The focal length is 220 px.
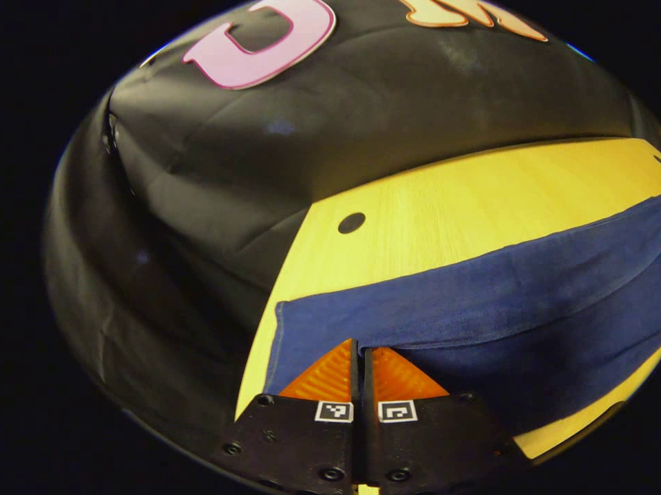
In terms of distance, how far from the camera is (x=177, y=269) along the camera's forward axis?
564 mm

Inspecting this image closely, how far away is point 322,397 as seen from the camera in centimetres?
7.2

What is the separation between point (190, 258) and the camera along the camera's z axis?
64.2cm

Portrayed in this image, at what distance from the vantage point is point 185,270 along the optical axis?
602 millimetres

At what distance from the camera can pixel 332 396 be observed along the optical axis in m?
0.07
